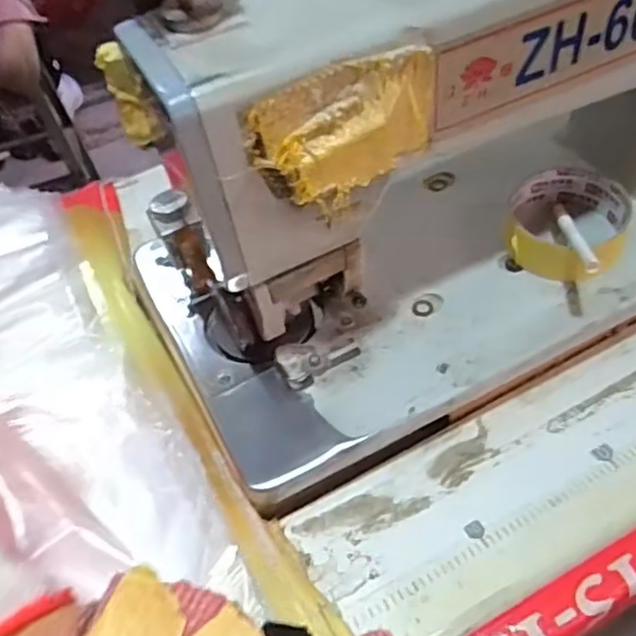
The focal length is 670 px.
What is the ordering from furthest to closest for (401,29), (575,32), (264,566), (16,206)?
(16,206), (264,566), (575,32), (401,29)

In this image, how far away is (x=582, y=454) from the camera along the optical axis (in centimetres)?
42.8

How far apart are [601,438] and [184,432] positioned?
10.80 inches

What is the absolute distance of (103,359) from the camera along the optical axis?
47.2 centimetres

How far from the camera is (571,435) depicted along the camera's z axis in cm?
43.7

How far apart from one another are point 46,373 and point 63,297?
2.86 inches

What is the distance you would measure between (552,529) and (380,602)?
114mm

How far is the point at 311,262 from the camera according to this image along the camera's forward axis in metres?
0.38

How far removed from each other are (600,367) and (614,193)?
122 mm

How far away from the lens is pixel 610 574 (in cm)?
37.2

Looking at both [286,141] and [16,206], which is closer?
[286,141]

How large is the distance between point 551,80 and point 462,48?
6.8 centimetres

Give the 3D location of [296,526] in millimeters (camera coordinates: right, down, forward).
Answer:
(-14, 132, 416)

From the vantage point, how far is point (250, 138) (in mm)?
297

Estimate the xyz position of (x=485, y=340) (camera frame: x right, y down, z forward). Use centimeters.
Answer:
(10.8, 1.5, 42.9)

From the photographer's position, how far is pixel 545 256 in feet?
1.49

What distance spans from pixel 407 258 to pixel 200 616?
31.2 centimetres

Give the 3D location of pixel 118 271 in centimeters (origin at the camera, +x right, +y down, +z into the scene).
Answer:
(-15.6, -3.5, 53.8)

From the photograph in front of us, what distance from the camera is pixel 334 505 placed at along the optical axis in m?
0.42

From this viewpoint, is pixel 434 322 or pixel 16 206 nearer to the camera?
pixel 434 322

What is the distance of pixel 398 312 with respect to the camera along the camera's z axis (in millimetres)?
452

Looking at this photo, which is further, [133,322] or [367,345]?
[133,322]

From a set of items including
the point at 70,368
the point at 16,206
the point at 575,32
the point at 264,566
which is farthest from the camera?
the point at 16,206
